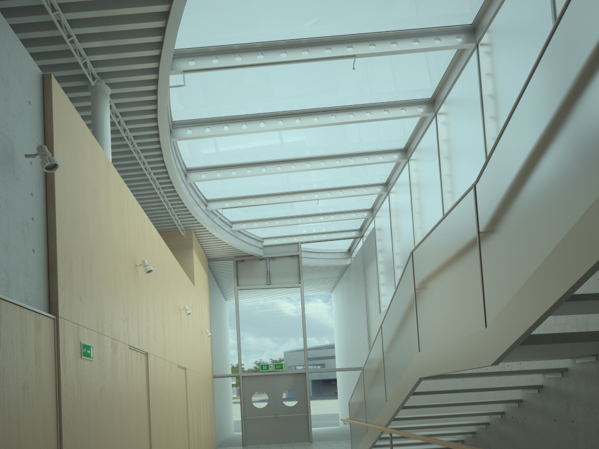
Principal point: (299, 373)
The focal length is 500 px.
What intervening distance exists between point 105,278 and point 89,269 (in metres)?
0.48

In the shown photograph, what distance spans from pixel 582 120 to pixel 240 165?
28.3 ft

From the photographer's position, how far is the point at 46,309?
400 cm

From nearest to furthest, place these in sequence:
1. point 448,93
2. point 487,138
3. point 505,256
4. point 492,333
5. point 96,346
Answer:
1. point 505,256
2. point 492,333
3. point 96,346
4. point 487,138
5. point 448,93

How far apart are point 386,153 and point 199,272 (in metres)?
5.45

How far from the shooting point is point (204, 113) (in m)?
7.95

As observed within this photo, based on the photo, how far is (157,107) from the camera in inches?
267

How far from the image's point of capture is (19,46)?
3783mm

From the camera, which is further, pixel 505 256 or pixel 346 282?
pixel 346 282

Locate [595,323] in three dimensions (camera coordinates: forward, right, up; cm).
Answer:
(457, 272, 46)

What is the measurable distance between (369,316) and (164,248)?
7593 millimetres

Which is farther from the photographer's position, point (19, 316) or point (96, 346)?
point (96, 346)

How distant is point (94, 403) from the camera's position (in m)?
4.76

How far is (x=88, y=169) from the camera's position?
495 cm

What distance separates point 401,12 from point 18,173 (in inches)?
206

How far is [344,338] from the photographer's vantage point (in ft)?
49.3

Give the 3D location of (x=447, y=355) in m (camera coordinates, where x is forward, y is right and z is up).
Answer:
(4.03, 1.20, 0.14)

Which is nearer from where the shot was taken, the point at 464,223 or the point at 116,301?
the point at 464,223

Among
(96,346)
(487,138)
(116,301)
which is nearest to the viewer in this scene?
(96,346)

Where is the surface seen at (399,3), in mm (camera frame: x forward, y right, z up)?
(6096, 1223, 4541)

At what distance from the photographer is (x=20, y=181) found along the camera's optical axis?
3.69 m

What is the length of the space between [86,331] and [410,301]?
10.4 ft

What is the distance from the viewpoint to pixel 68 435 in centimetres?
411
